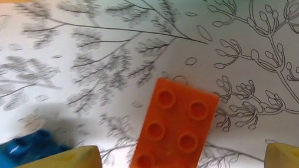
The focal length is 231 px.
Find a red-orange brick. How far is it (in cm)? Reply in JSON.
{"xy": [170, 144], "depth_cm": 11.2}
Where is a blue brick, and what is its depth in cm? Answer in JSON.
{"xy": [19, 153], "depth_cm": 11.4}
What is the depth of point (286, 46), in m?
0.122
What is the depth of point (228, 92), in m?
0.126
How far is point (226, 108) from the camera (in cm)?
12.6
